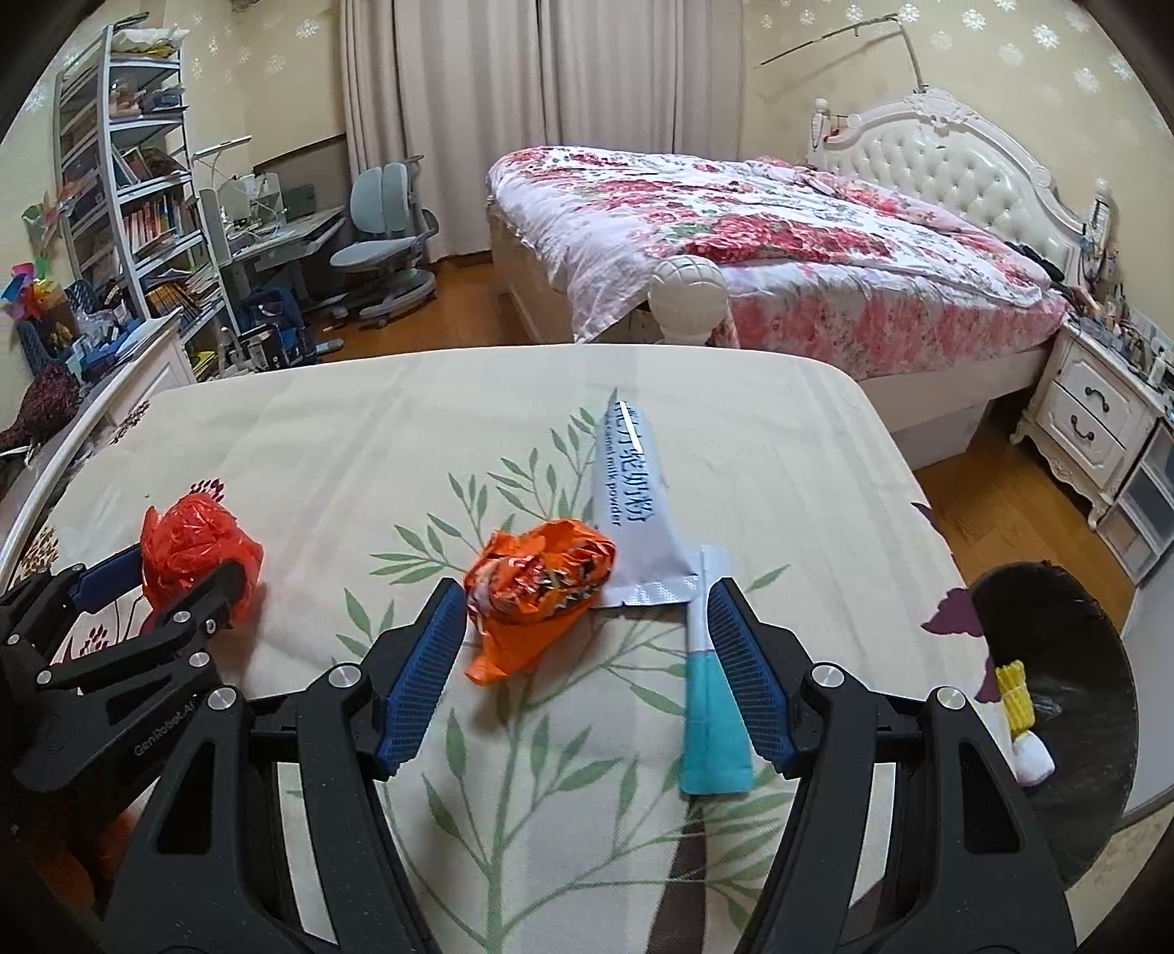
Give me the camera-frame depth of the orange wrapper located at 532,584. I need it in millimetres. 131 millimetres.
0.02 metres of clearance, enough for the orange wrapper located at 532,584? Nope.
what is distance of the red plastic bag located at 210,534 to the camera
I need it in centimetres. 13.2 centimetres.
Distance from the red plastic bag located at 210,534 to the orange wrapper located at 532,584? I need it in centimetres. 13.4 centimetres.
